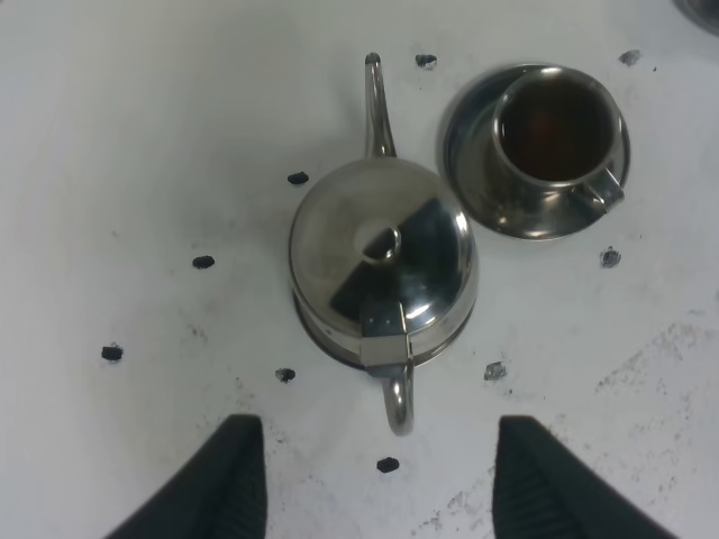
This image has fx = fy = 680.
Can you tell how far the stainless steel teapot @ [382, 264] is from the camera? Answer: 10.3 in.
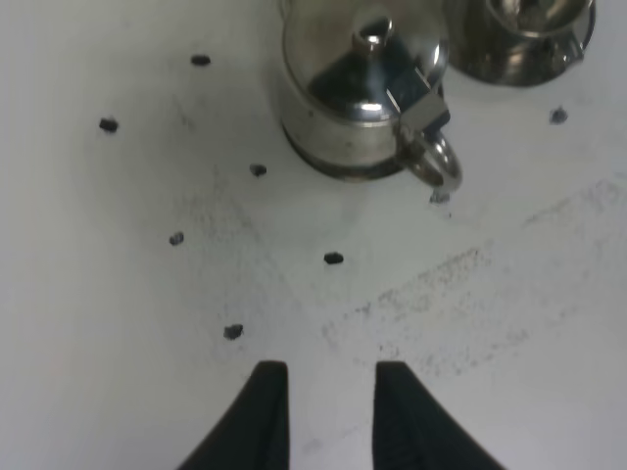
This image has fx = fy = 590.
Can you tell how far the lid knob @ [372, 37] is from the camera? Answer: 9.7 in.
